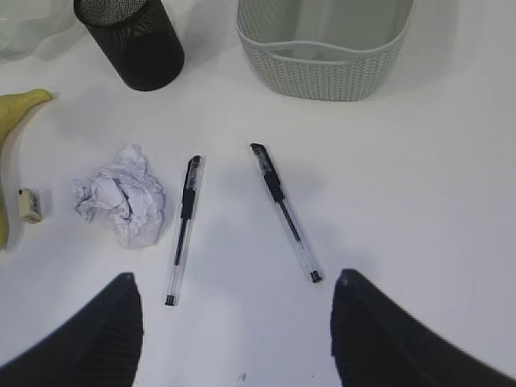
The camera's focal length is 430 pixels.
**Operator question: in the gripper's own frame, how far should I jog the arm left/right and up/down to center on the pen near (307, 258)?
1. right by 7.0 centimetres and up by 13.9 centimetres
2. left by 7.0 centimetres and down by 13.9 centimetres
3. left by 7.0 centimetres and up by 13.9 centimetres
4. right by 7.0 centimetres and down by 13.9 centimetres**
4.

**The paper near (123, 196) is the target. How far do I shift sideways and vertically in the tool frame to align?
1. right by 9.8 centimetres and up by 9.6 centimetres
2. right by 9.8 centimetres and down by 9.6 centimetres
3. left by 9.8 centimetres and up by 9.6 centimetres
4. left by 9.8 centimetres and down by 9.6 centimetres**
4.

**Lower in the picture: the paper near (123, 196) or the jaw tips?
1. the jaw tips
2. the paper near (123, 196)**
1.

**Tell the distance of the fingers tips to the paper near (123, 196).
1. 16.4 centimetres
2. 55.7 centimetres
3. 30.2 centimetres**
3.

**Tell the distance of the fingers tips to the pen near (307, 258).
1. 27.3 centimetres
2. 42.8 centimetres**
1.

